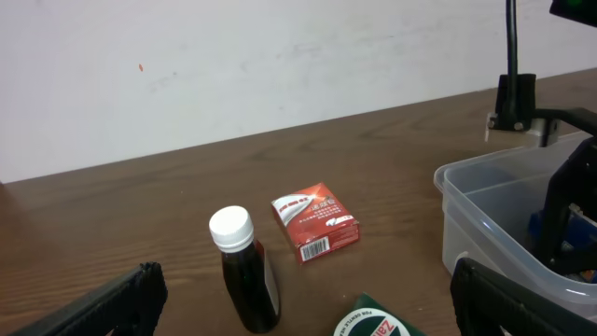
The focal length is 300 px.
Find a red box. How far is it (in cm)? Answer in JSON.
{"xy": [318, 223], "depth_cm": 31.7}
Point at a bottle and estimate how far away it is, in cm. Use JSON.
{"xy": [252, 287], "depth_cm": 23.4}
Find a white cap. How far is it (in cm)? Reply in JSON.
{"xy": [230, 224], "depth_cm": 22.0}
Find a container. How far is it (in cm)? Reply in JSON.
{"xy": [492, 185], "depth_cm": 26.5}
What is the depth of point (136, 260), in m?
0.358
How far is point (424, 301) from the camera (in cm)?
26.0
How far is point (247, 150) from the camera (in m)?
0.560
